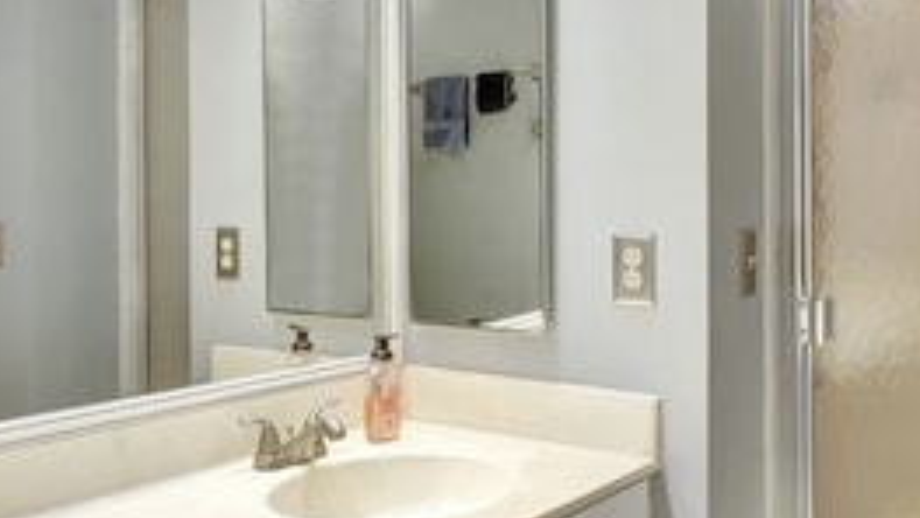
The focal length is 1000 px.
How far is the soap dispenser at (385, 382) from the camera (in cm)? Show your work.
Endpoints: (382, 333), (382, 444)
Actual span ~ 20.8 cm
Apparent span = 444 - 333 = 111 px
Depth = focal length * actual span / apparent span = 1000 * 20.8 / 111 = 187.4 cm
